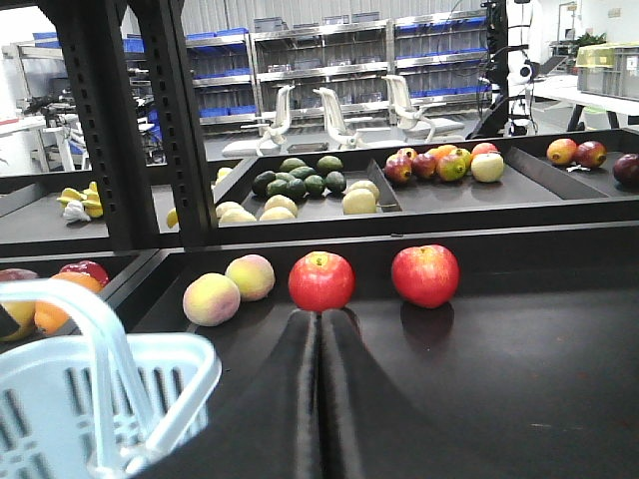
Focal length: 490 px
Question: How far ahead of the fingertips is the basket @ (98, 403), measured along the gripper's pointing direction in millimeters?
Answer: I'd say 113 millimetres.

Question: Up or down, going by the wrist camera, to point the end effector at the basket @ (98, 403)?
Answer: Down, in the image.

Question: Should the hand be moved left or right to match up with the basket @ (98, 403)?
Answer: Left, as far as I can tell.

